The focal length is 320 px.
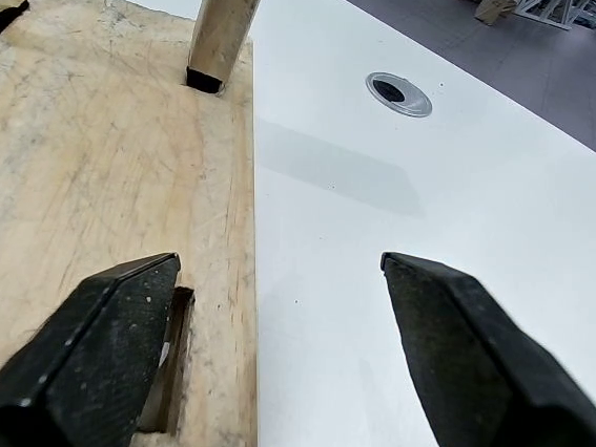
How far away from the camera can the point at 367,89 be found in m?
0.290

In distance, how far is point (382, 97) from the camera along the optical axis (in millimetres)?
290

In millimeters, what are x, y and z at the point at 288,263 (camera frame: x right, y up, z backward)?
(-5, -20, -156)

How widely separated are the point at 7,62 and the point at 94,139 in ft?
0.206

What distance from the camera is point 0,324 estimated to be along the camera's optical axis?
81 millimetres

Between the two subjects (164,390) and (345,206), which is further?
(345,206)

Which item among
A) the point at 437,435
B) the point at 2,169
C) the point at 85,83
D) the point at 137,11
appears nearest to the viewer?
the point at 437,435

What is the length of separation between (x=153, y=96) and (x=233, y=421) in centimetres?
14.2

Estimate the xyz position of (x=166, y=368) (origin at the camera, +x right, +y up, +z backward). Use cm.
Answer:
(-3.7, -4.1, -8.6)

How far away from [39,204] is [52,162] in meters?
0.019

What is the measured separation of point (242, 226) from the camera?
122 millimetres

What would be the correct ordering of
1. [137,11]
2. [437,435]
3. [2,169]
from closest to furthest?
[437,435] < [2,169] < [137,11]

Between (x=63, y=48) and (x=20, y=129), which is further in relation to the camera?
(x=63, y=48)

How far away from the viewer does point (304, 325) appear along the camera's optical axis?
13.8 centimetres

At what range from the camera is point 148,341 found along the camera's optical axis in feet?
0.249

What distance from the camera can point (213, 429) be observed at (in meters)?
0.080

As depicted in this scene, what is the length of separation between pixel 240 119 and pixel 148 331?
114 mm

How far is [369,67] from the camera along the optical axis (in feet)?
1.030

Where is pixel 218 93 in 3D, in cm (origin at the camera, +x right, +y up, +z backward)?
(-4.1, 6.7, -16.8)

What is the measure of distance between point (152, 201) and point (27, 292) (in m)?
0.048

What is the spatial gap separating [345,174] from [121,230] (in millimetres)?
144

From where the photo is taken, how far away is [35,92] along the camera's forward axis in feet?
0.433

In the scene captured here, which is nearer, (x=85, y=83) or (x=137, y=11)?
(x=85, y=83)
